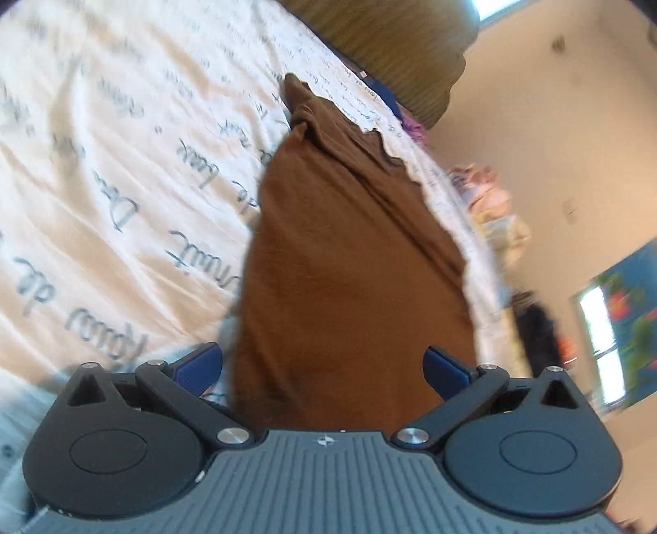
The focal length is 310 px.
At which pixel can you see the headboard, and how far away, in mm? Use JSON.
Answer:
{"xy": [394, 45], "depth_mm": 1160}

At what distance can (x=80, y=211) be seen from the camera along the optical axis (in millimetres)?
102

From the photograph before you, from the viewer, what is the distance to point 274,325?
0.17m

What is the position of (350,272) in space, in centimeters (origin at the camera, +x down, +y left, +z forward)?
(-0.4, -2.2, 25.0)

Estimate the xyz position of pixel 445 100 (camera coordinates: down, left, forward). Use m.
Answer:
(-1.264, -0.870, 1.803)

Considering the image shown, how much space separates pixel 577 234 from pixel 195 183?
2.41 metres

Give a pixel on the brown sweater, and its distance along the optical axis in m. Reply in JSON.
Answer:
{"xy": [349, 255], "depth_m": 0.261}

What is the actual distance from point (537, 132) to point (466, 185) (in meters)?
1.48

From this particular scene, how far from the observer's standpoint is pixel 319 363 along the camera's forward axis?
17.9 centimetres

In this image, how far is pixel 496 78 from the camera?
1.76 metres

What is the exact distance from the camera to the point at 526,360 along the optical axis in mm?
888

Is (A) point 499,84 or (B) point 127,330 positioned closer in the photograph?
(B) point 127,330

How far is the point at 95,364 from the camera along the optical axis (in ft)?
0.27

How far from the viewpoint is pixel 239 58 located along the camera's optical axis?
0.27 metres

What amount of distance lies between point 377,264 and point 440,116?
2.27 m

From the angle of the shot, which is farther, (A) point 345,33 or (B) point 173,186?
(A) point 345,33

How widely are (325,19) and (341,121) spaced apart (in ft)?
3.07

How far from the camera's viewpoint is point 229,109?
22.5 cm

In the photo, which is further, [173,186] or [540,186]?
[540,186]

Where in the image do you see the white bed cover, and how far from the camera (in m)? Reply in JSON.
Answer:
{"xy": [103, 197], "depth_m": 0.115}
